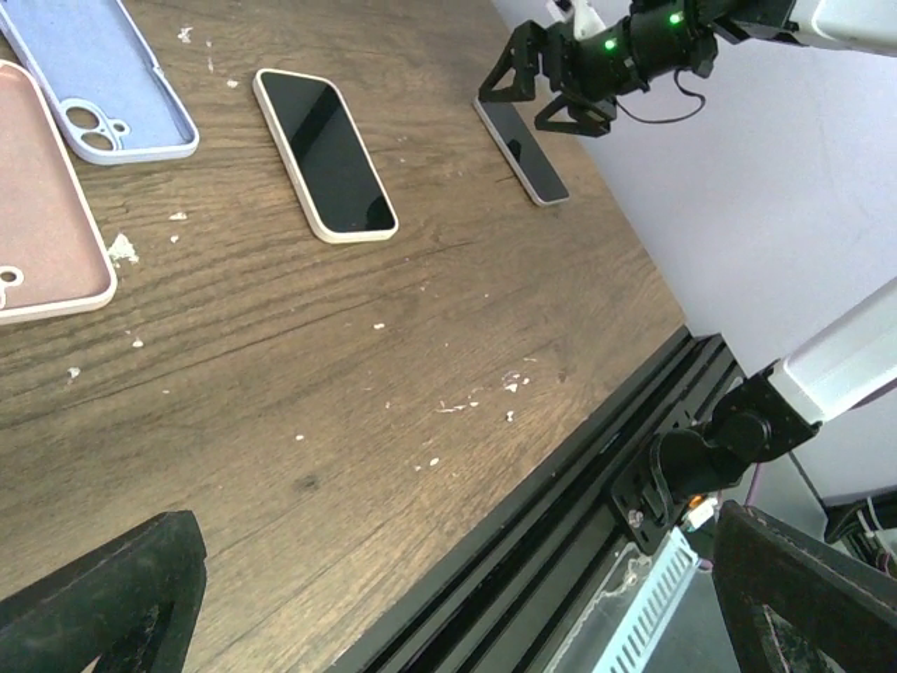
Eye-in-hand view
> To slide the lilac case at (98,77) toward the centre of the photo, which side of it should you push on, right or left?
left
> Left or right: which direction should I push the lilac case at (98,77) to close its gap with the photo's centre line?
right
